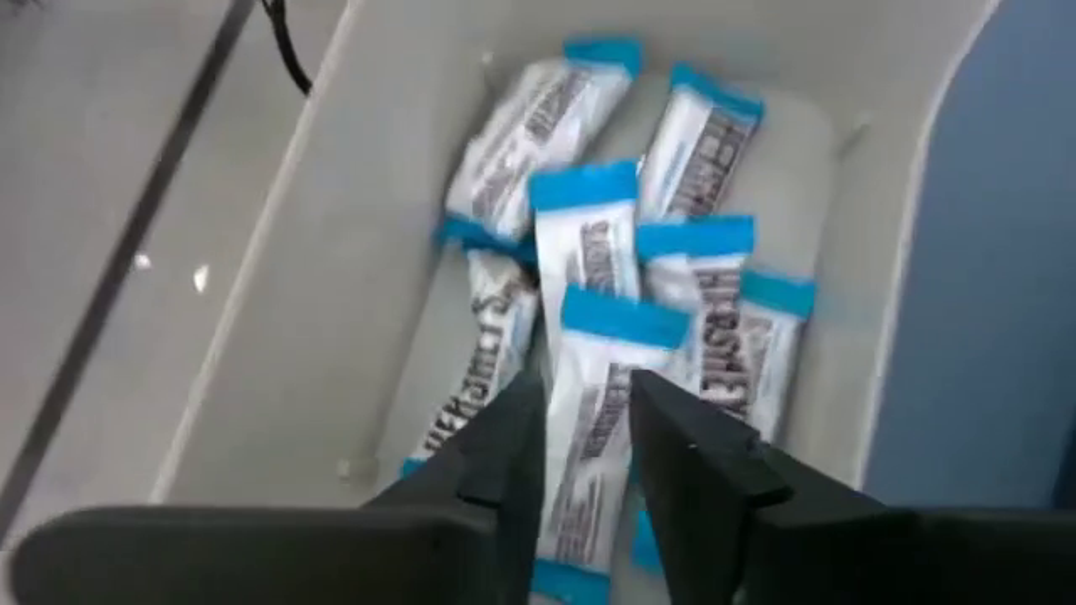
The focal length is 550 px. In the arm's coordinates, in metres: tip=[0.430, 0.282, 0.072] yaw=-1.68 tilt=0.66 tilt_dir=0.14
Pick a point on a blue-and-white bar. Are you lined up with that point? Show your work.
Blue-and-white bar: at (587, 419)
Going straight down, the gripper lands at: (604, 415)
Gap right in the picture ≈ -0.004 m
Gap up in the picture ≈ 0.000 m
Picture right, in the arm's axes = (cos(yaw), sin(yaw)) = (cos(-1.68), sin(-1.68)) = (-0.109, -0.994)
Picture up, in the arm's axes = (-sin(yaw), cos(yaw)) = (0.994, -0.109)
Move = gap right × picture right + gap up × picture up = -0.004 × (-0.109, -0.994) + 0.000 × (0.994, -0.109) = (0.000, 0.004) m
Target = tip + move = (0.430, 0.282) + (0.000, 0.004) = (0.430, 0.286) m
Length of the move = √(0.000² + 0.004²) = 0.004 m
Lined up (within 0.02 m)? 0.004 < 0.02, so yes
